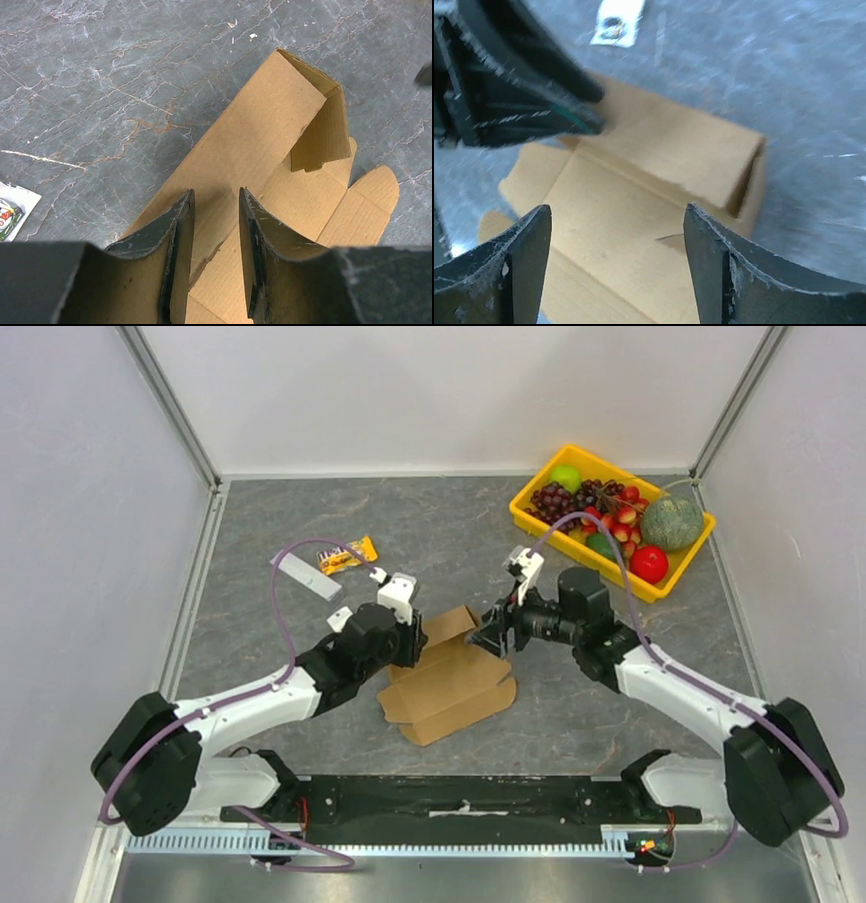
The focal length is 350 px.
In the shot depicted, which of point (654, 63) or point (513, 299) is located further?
point (654, 63)

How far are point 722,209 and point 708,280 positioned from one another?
102 mm

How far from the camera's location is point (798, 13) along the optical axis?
334 mm

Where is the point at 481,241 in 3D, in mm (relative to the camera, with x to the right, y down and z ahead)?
(-161, 76, 320)

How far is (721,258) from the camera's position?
9.5 cm

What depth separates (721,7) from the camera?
0.361 metres

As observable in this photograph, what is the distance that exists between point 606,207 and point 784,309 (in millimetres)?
265

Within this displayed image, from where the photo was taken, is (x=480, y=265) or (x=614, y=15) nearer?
(x=480, y=265)

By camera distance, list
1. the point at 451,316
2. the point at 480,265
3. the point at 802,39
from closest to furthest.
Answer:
the point at 451,316
the point at 480,265
the point at 802,39

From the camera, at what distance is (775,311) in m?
0.064

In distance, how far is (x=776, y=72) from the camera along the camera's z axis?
319mm

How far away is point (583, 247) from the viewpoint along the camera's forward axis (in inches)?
12.19

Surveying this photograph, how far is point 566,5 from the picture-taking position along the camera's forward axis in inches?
16.98

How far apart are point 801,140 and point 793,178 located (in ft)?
0.109

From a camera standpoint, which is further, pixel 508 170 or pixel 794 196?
pixel 508 170

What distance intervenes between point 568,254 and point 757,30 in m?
0.273

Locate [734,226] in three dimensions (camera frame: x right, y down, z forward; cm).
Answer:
(5.1, 3.9, 21.5)

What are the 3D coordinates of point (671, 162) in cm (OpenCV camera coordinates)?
(1.3, 0.1, 22.5)

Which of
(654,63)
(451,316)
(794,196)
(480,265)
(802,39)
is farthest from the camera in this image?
(654,63)

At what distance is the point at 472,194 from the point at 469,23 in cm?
27.4

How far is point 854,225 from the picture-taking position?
260 mm

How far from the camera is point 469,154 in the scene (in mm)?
392
